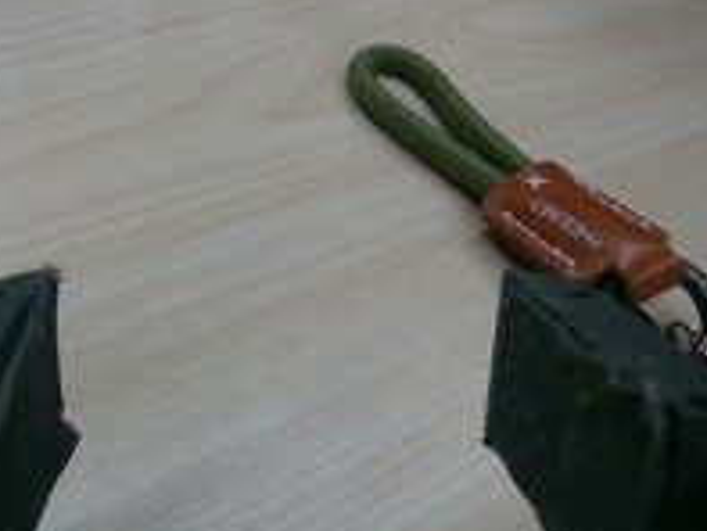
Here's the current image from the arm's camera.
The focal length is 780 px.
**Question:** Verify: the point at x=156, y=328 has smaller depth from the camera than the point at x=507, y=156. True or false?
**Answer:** True.

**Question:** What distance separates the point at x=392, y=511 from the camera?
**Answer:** 13.3 centimetres.

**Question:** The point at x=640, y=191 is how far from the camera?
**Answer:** 21.4 centimetres.

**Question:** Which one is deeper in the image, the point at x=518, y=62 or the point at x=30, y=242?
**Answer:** The point at x=518, y=62.

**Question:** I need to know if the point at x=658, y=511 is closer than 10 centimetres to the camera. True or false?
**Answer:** True.

